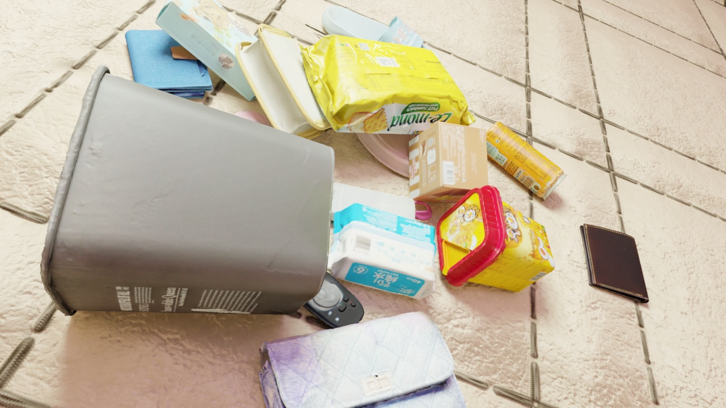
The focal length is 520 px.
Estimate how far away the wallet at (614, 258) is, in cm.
81.7
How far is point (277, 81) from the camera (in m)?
0.743
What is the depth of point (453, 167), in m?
0.708
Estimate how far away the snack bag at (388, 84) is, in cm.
76.6
